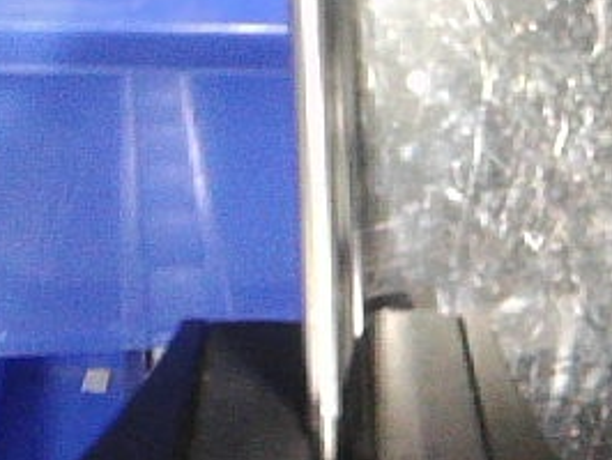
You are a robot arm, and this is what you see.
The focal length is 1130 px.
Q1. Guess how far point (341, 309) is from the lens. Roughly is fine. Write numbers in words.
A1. Twelve centimetres.

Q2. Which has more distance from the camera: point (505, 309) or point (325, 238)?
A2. Point (505, 309).

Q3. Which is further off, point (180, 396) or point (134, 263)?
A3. Point (134, 263).

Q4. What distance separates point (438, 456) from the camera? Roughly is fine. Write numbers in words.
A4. Nine centimetres.

